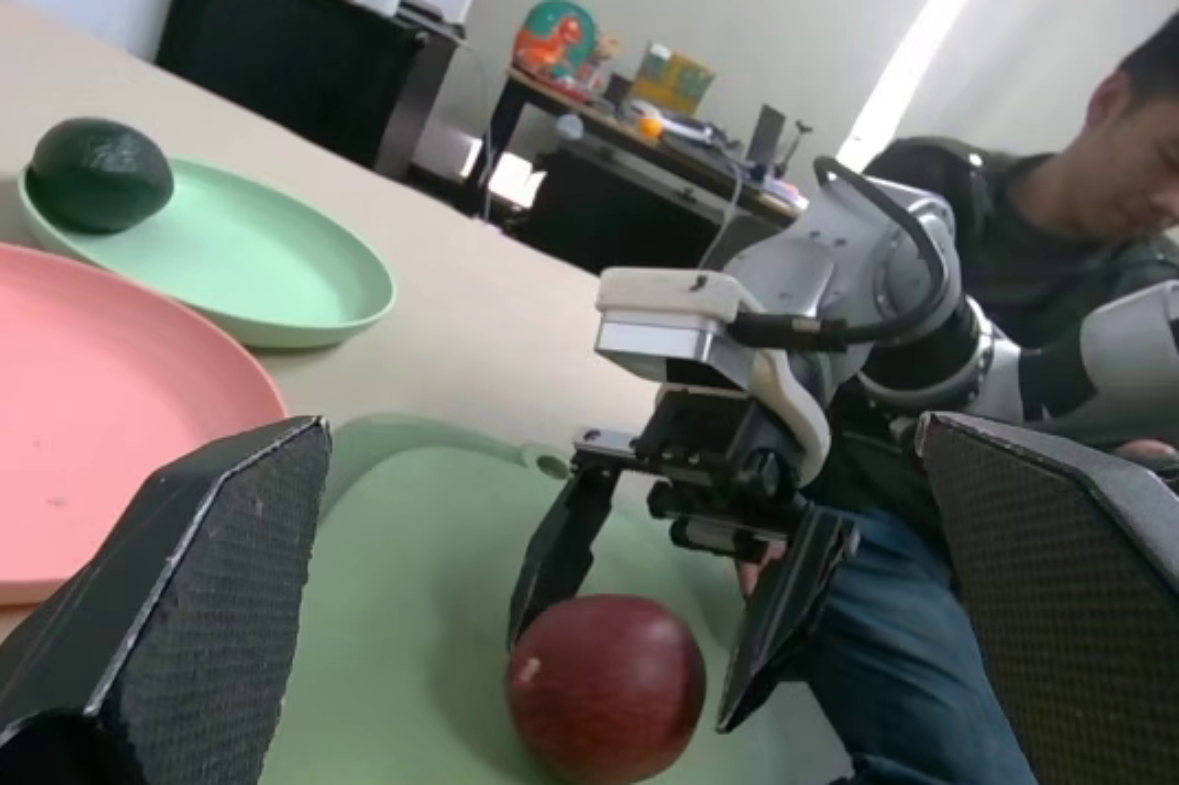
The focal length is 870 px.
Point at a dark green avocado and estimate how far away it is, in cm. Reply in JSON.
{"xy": [100, 177], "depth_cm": 41.1}
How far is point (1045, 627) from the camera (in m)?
0.077
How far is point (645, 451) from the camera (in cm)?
29.7
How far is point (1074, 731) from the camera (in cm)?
7.3
